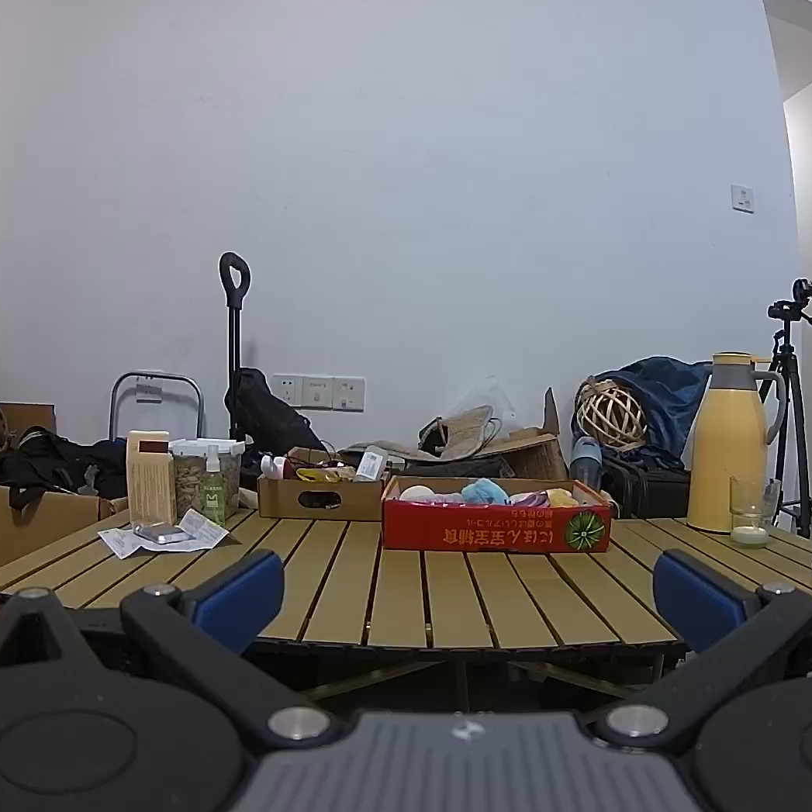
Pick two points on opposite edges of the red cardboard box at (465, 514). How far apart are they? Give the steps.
Actual span: about 32.4 cm
Edge pixels: (382, 512), (610, 518)
Span in the image = sqrt((610 - 382)^2 + (518 - 512)^2) = 228 px
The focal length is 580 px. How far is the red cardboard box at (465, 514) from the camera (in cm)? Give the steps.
Depth = focal length * actual span / span in the image = 580 * 32.4 / 228 = 82.4 cm
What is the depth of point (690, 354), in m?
1.65
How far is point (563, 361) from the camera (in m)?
1.61
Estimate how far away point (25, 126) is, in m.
1.36
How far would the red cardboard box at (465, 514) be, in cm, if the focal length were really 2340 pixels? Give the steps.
Depth = focal length * actual span / span in the image = 2340 * 32.4 / 228 = 332.5 cm
